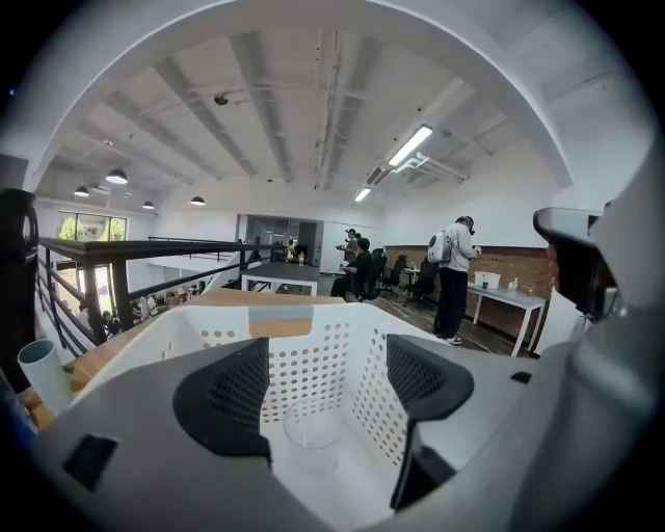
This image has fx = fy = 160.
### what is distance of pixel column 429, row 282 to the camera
It's about 3160 millimetres away.

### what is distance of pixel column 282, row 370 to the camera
It's about 184 millimetres away.

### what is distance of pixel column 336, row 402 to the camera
It's about 218 millimetres away.

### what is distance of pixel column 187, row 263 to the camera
It's about 5486 millimetres away.

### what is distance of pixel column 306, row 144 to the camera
It's about 3435 millimetres away.

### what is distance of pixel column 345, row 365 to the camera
It's about 222 millimetres away.

